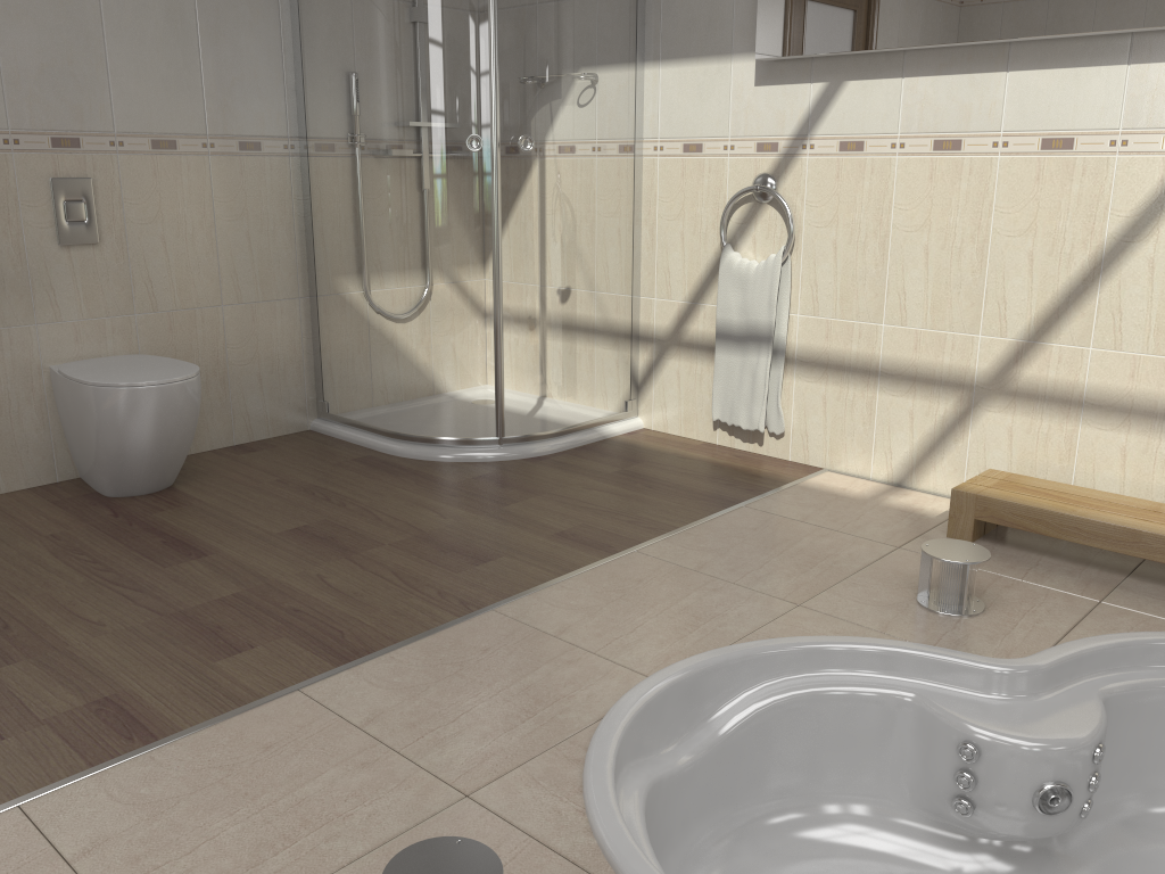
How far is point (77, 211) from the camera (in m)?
3.08
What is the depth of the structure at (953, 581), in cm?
231.7
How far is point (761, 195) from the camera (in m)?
3.32
